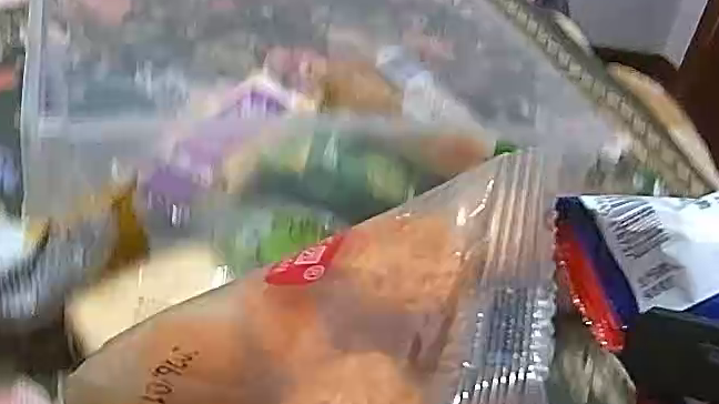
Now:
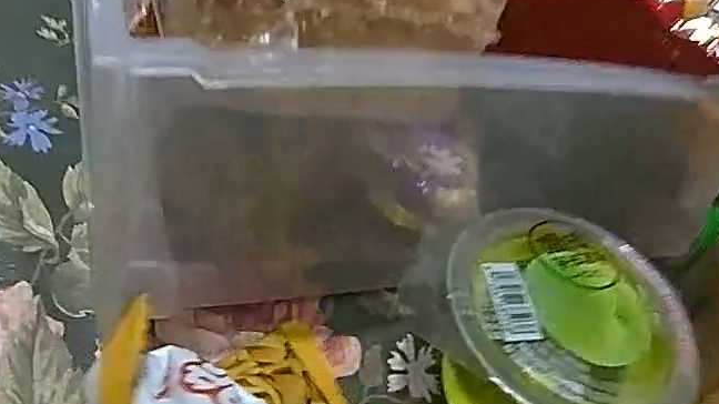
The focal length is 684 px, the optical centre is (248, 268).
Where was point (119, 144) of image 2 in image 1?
[34, 167]
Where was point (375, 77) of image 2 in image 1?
[147, 132]
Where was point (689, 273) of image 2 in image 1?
hidden
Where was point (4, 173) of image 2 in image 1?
out of view
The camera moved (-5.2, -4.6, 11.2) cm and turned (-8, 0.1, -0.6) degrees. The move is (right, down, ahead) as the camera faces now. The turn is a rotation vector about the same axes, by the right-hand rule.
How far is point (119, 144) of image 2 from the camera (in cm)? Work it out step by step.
Match in image 1: (34, 167)
Lens distortion: too large to triangulate
Depth ≈ 10.0 cm
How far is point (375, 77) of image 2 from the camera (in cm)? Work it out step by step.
Match in image 1: (147, 132)
Lens distortion: too large to triangulate
Depth ≈ 9.9 cm
